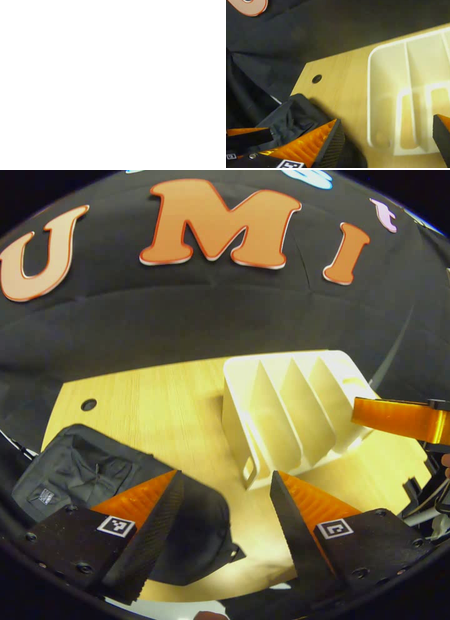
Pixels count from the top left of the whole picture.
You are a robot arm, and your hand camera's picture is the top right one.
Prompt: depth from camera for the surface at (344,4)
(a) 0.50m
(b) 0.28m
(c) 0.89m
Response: a

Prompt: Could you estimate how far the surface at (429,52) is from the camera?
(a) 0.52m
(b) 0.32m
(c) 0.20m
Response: b

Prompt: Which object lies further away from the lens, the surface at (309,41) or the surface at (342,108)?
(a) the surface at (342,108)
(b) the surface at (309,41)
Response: b

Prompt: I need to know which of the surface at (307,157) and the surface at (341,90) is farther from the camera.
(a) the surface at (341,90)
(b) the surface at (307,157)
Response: a

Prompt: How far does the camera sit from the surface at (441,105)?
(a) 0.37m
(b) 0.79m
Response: a

